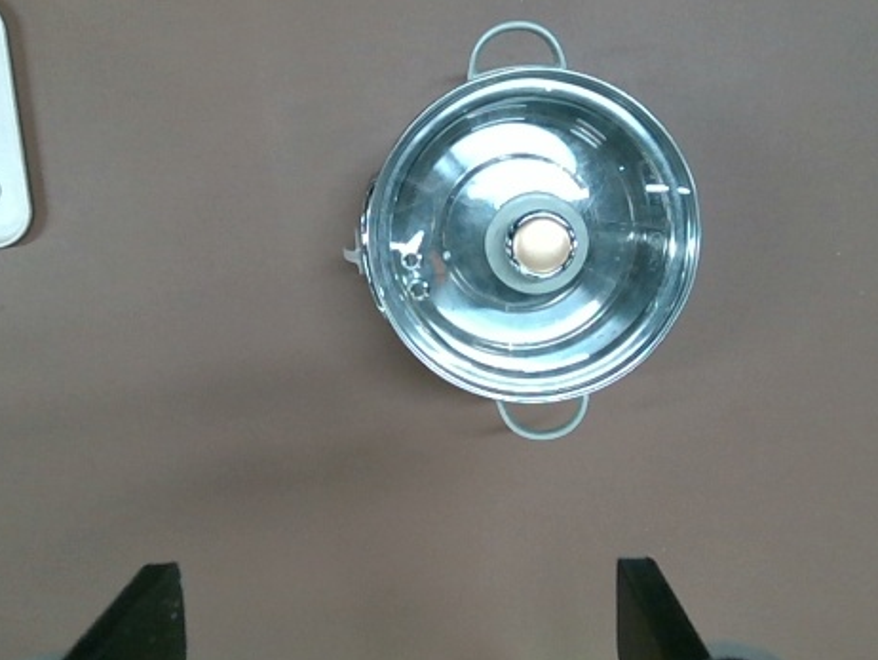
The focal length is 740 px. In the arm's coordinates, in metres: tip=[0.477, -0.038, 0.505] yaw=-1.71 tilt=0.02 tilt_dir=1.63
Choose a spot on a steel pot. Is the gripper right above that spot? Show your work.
Steel pot: pixel (527, 250)
Spot straight below the gripper: (442, 317)
Gap right in the image ≈ 0.059 m
Gap up in the image ≈ 0.057 m
Image right, in the arm's axes = (cos(yaw), sin(yaw)) = (cos(-1.71), sin(-1.71)) = (-0.139, -0.990)
Image up, in the arm's axes = (-sin(yaw), cos(yaw)) = (0.990, -0.139)
Move = gap right × image right + gap up × image up = 0.059 × (-0.139, -0.990) + 0.057 × (0.990, -0.139) = (0.048, -0.066) m
New position = tip + move = (0.477, -0.038) + (0.048, -0.066) = (0.525, -0.104) m
Distance to move = √(0.048² + (-0.066)²) = 0.082 m
Lined up (within 0.02 m)? 0.082 ≥ 0.02, so no
